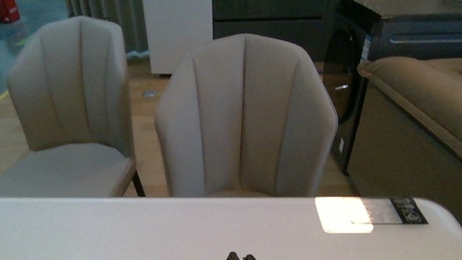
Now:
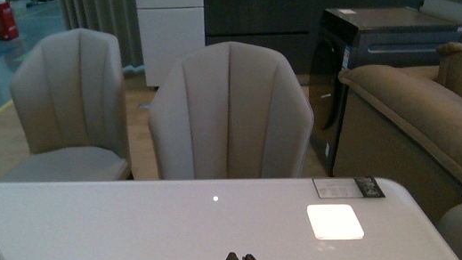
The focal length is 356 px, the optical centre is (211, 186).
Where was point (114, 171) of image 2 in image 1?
[118, 171]
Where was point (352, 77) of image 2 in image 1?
[373, 70]
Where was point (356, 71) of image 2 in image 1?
[378, 64]
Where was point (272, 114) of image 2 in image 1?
[291, 115]
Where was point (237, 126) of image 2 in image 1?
[251, 128]
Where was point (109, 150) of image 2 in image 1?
[113, 147]
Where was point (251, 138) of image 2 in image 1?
[267, 141]
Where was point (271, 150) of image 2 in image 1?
[289, 154]
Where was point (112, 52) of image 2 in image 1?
[115, 43]
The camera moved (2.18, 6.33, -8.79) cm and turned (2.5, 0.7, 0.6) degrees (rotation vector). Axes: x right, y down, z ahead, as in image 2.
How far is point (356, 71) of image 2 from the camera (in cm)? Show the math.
Same point in image 1: (378, 64)
Lens distortion: small
With the camera's turn undone = (378, 64) rotated by (-2.5, -0.7, -0.6) degrees = (369, 80)
Parallax in x = 369 - 356 = 13 px
Pixels from centre = 369 - 211 = 158 px
Depth = (focal length × move right - pixels from centre × move ahead) / parallax = (356 × 2.18 - 158 × (-8.79)) / 13 = (776.08 - (-1388.82)) / 13 = 2164.9 / 13 = 166.5 cm
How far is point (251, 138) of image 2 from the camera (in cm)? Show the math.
Same point in image 1: (267, 141)
Lens distortion: small
With the camera's turn undone = (267, 141) rotated by (-2.5, -0.7, -0.6) degrees = (262, 156)
Parallax in y = 156 - 138 = 18 px
Pixels from centre = 156 - 186 = -30 px
Depth = (focal length × move down - pixels from centre × move ahead) / parallax = (356 × 6.33 - (-30) × (-8.79)) / 18 = (2253.48 - 263.7) / 18 = 1989.78 / 18 = 110.5 cm
